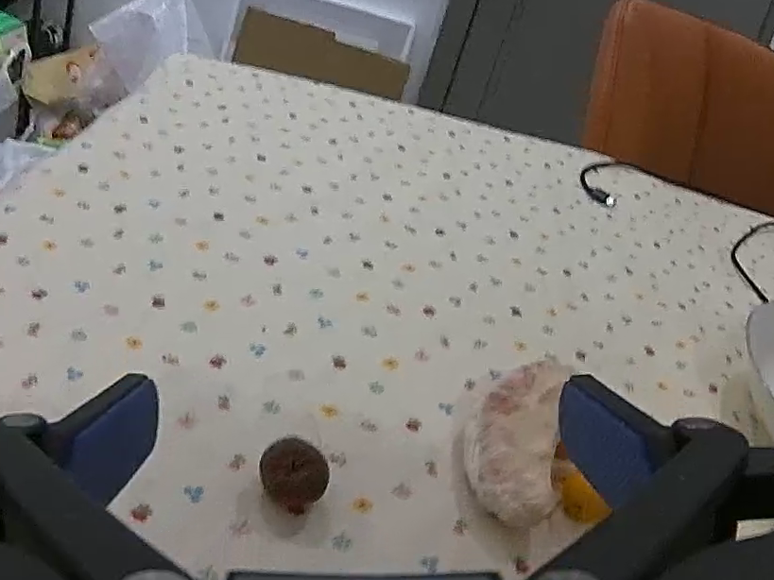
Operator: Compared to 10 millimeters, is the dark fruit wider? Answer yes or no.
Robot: Yes.
